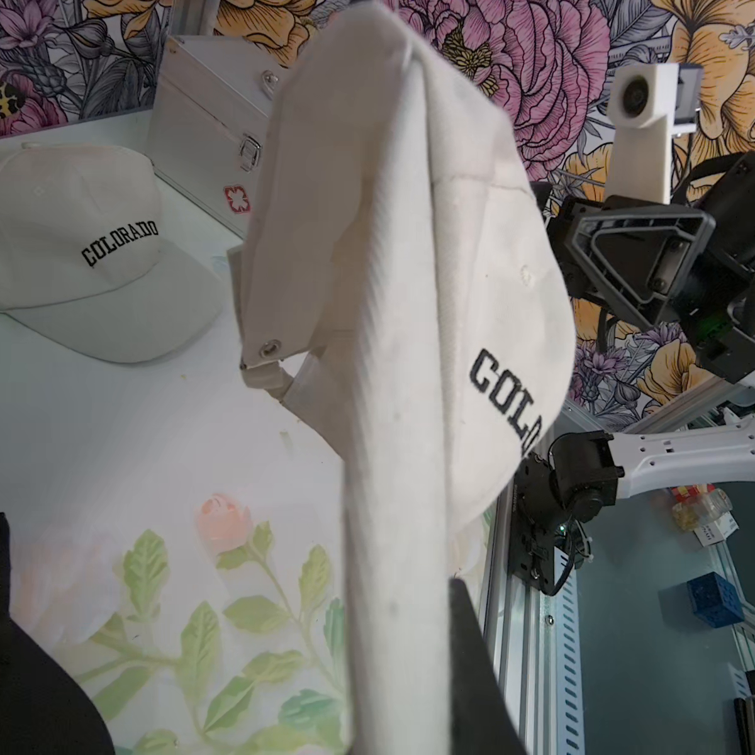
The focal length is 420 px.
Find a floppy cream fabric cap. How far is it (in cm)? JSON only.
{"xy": [45, 247], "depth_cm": 38.6}
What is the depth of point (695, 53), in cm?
53.7
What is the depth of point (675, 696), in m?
0.567
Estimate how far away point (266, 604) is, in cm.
36.2
